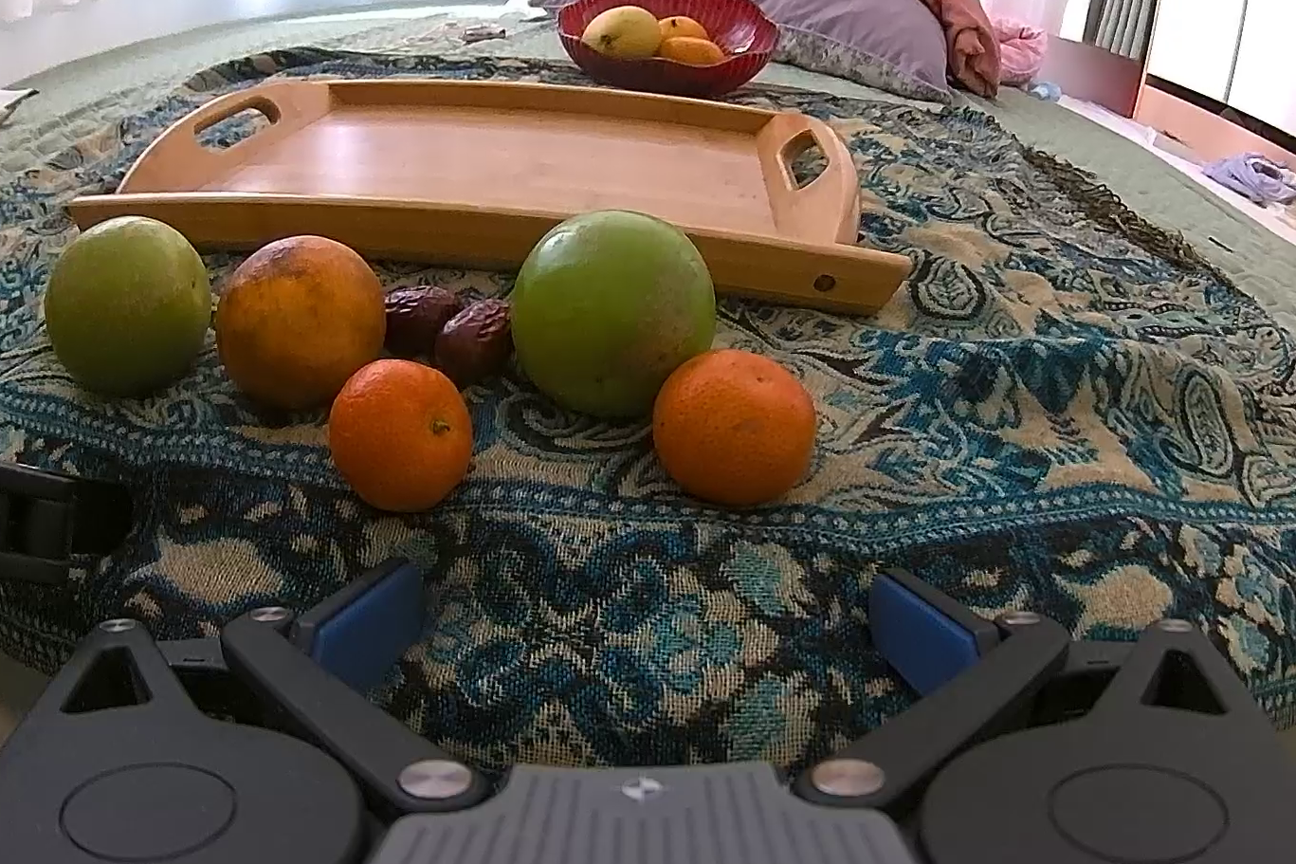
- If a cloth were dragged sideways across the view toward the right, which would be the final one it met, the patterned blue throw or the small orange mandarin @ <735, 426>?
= the patterned blue throw
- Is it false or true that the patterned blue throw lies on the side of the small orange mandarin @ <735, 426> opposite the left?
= true
